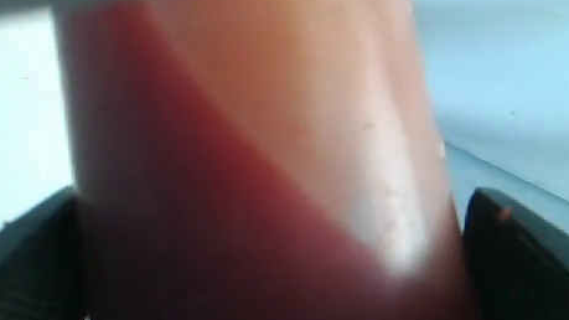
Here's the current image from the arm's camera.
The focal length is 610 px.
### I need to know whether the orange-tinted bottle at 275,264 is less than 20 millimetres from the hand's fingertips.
no

